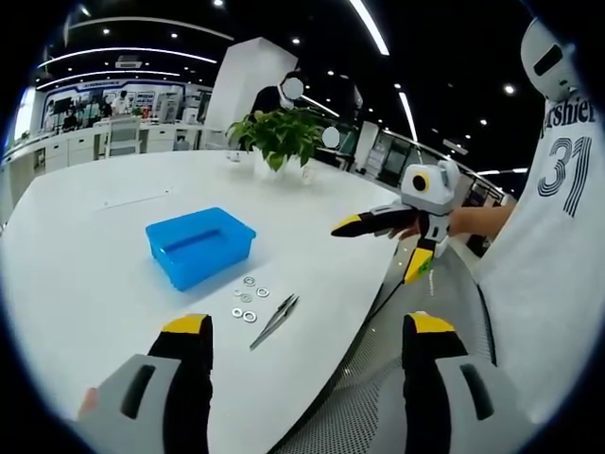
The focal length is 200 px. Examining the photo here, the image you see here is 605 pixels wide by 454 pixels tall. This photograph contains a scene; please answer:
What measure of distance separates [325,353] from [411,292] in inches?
7.92

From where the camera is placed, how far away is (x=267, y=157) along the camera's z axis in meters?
0.731

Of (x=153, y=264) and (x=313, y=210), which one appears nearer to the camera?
(x=153, y=264)

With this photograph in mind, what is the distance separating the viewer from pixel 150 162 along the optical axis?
654mm

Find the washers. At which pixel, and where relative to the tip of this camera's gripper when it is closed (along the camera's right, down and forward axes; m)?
[245, 297], offset (-0.094, 0.044, 0.160)

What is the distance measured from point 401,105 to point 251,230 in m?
5.060

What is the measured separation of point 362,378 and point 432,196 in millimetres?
259

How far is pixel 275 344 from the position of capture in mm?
221

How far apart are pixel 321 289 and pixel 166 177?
63.5 cm

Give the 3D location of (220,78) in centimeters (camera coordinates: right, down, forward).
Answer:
(-149.2, -263.2, 252.3)

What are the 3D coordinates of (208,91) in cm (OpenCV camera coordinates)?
(-220.1, -309.5, 332.5)

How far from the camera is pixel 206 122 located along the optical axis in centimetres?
290.2

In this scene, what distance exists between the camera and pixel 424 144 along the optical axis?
4728mm

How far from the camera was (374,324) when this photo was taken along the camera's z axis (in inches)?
12.21

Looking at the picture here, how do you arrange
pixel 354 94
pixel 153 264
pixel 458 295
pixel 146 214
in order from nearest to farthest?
pixel 458 295
pixel 153 264
pixel 146 214
pixel 354 94

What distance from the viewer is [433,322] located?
0.272 feet

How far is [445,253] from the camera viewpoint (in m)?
0.307

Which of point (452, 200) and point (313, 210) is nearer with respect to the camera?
point (452, 200)
